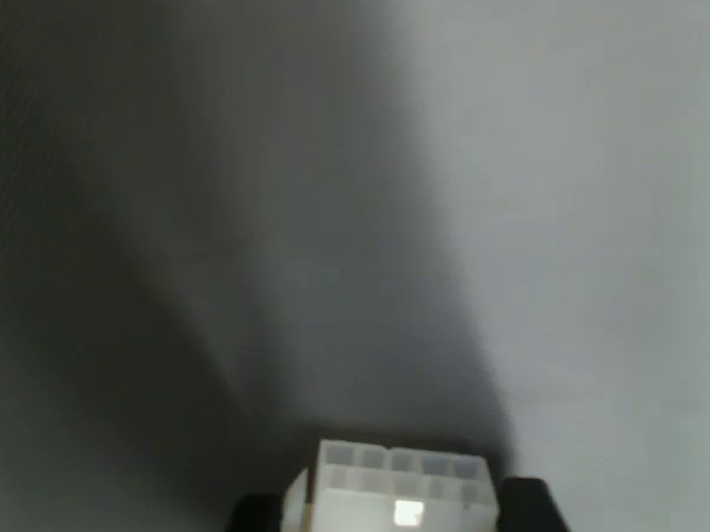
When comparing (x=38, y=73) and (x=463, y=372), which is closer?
(x=38, y=73)

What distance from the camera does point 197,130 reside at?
11.3cm

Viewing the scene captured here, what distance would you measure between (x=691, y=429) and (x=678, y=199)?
0.153 ft

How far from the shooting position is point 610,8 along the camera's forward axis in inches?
4.22

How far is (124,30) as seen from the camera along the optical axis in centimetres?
10.7

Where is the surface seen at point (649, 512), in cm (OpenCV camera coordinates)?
(5.9, 4.9, 14.4)

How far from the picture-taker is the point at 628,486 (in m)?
0.141

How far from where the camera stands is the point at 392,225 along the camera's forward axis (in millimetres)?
119

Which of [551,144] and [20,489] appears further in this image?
[20,489]

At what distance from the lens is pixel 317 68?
0.110m

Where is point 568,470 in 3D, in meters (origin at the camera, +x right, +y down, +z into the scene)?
(0.041, 0.040, 0.139)

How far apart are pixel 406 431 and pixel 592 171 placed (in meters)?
0.058

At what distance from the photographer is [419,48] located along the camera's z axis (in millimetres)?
109

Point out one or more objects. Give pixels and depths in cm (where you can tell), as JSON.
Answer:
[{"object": "white terminal", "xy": [389, 497]}, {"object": "mat", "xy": [571, 220], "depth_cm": 12.0}]

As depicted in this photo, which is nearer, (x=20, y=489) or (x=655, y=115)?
(x=655, y=115)

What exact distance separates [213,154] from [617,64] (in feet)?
0.211

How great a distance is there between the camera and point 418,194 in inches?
4.62

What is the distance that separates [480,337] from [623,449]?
0.124 ft
